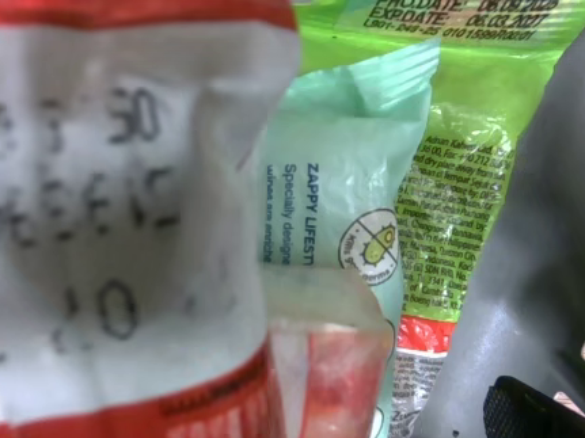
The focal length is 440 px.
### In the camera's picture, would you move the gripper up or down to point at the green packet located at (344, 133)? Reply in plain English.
To aim directly at the green packet located at (344, 133), the end effector must shift, in its own camera frame, up.

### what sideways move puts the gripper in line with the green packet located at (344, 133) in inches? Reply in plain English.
Lining my fingers up with the green packet located at (344, 133) takes a sideways move of 0.5 inches to the right.

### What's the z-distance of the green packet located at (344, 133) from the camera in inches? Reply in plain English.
The picture puts the green packet located at (344, 133) at a depth of 3.0 inches.

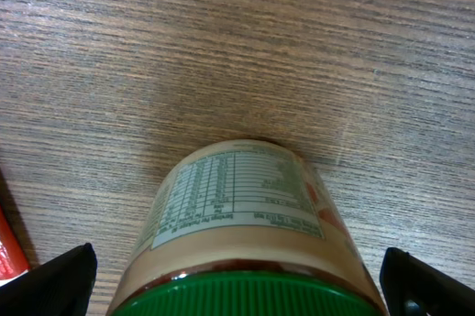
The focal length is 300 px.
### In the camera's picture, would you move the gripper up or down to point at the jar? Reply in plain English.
To aim directly at the jar, the end effector must shift, in its own camera frame, up.

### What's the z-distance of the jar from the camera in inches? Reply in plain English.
The picture puts the jar at a depth of 2.4 inches.

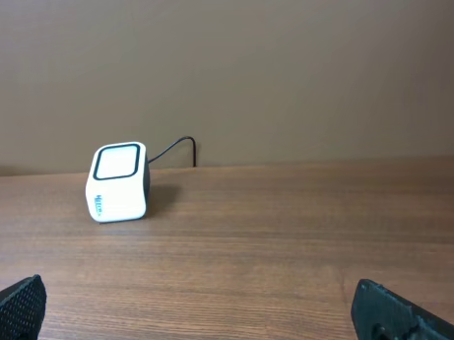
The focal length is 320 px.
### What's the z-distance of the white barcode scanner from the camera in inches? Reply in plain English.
The picture puts the white barcode scanner at a depth of 18.9 inches.

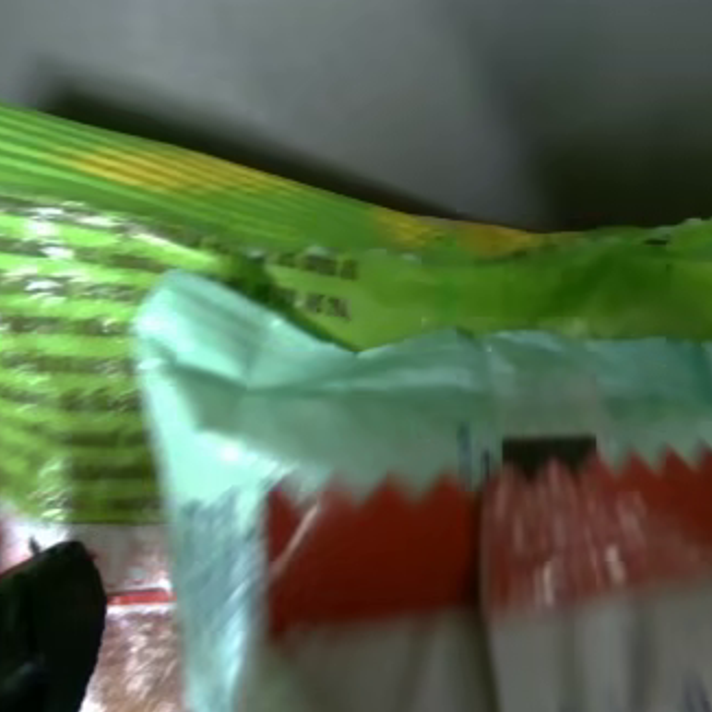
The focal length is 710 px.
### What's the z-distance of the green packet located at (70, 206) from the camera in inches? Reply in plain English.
The picture puts the green packet located at (70, 206) at a depth of 3.3 inches.

